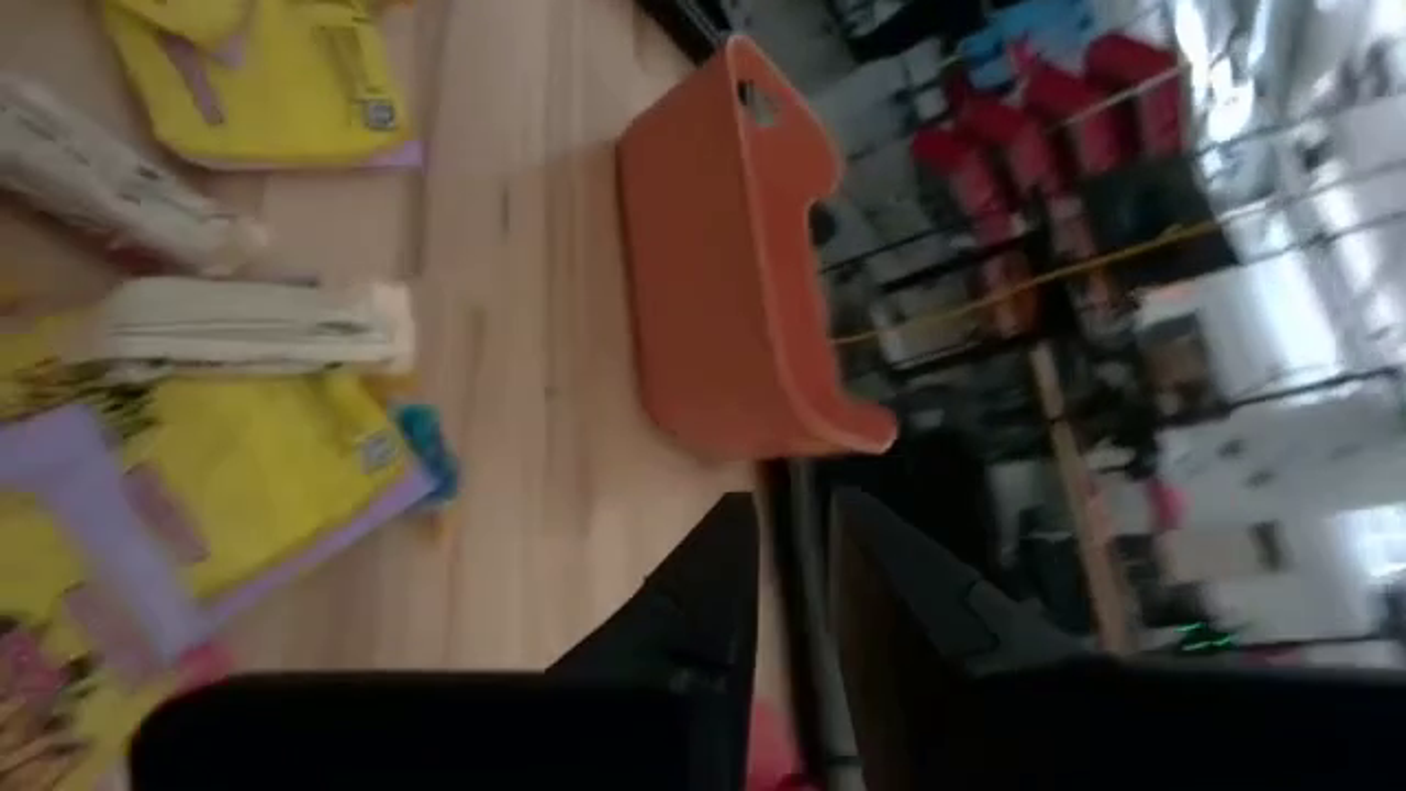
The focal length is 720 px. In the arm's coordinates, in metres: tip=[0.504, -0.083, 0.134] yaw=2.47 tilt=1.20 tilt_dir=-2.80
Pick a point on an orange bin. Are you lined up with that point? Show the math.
Orange bin: pixel (737, 253)
Where the gripper would land if it went straight down: (295, 644)
Gap right in the picture ~ 0.102 m
Gap up in the picture ~ 0.174 m
Picture right, in the arm's axes = (cos(yaw), sin(yaw)) = (cos(2.47), sin(2.47)) = (-0.783, 0.622)
Picture up, in the arm's axes = (-sin(yaw), cos(yaw)) = (-0.622, -0.783)
Move = gap right * picture right + gap up * picture up = 0.102 * (-0.783, 0.622) + 0.174 * (-0.622, -0.783) = (-0.188, -0.073) m
Goal = tip + move = (0.504, -0.083) + (-0.188, -0.073) = (0.316, -0.156) m
Length of the move = sqrt((-0.188)**2 + (-0.073)**2) = 0.202 m
Lined up (within 0.02 m)? 0.202 >= 0.02, so no
